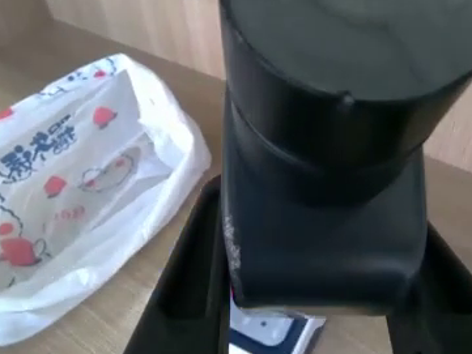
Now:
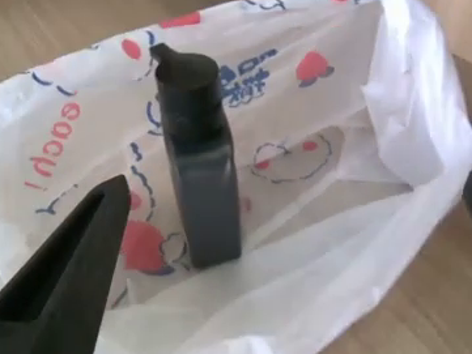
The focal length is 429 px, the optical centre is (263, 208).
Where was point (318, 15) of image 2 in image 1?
[89, 88]
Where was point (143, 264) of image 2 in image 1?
[21, 261]
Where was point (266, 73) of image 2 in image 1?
[71, 128]
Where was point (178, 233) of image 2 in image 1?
[42, 237]
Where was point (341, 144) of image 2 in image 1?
[139, 156]
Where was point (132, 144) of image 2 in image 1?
out of view
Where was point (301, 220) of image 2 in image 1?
[116, 209]
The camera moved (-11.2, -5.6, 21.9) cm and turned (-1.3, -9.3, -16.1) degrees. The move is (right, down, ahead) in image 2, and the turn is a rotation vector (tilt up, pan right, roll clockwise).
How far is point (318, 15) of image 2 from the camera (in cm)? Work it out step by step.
Match in image 1: (89, 88)
Lens distortion: small
Corrected for the turn = (89, 88) rotated by (1.3, 9.3, 16.1) degrees = (203, 50)
Shift in x = 203 - 318 = -115 px
Pixels from centre = 203 - 263 = -60 px
Depth = (focal length * move right - pixels from centre * move ahead) / shift = (429 * (-11.2) - (-60) * 21.9) / (-115) = (-4804.8 - (-1314)) / (-115) = -3490.8 / (-115) = 30.4 cm
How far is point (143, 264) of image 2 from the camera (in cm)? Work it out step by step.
Match in image 1: (21, 261)
Lens distortion: small
Corrected for the turn = (21, 261) rotated by (1.3, 9.3, 16.1) degrees = (102, 193)
Shift in y = 193 - 264 = -71 px
Pixels from centre = 193 - 208 = -15 px
Depth = (focal length * move down - pixels from centre * move ahead) / shift = (429 * (-5.6) - (-15) * 21.9) / (-71) = (-2402.4 - (-328.5)) / (-71) = -2073.9 / (-71) = 29.2 cm
